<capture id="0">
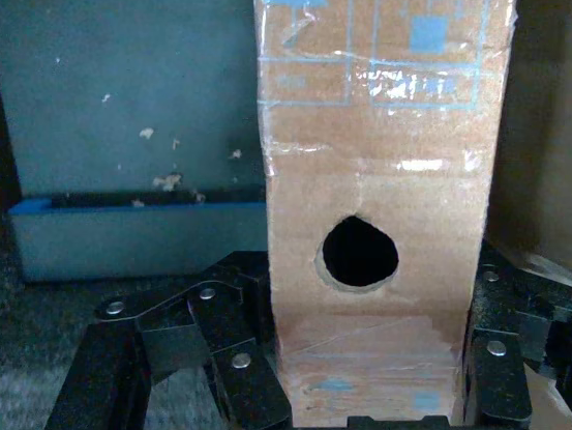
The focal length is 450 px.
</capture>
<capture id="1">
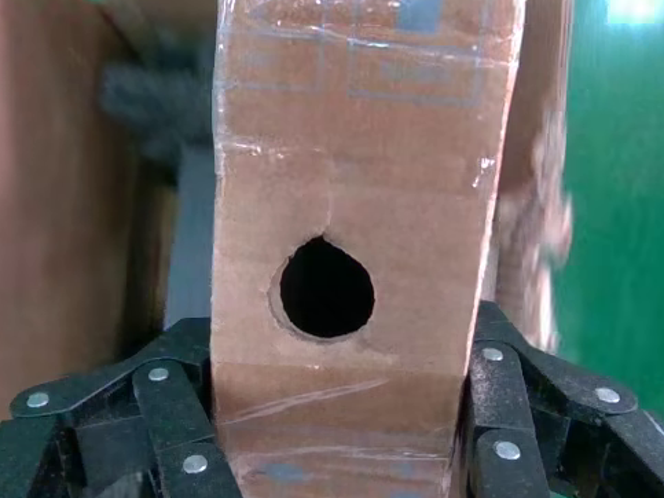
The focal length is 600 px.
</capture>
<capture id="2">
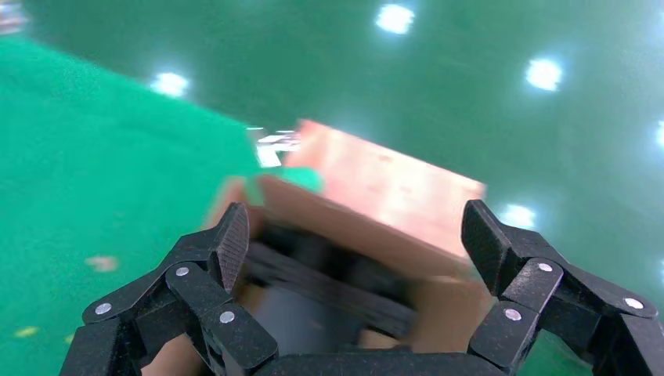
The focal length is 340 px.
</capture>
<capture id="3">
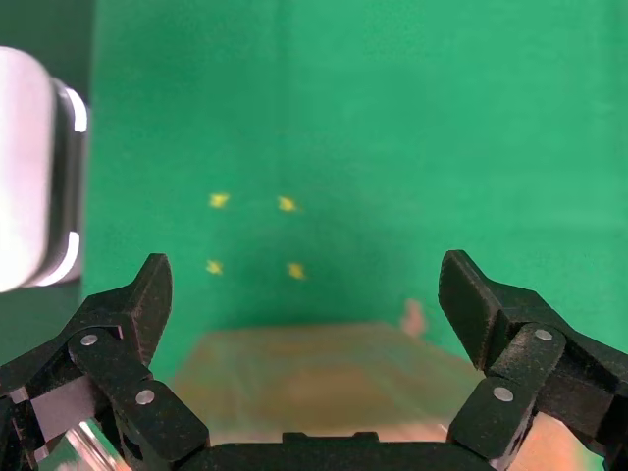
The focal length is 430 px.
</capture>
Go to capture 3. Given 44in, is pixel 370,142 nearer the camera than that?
Yep
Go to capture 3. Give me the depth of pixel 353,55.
17.6in
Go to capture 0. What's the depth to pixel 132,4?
8.4in
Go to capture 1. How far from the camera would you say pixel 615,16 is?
18.9in
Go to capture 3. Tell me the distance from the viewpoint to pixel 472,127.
17.7in
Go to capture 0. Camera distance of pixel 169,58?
8.7in
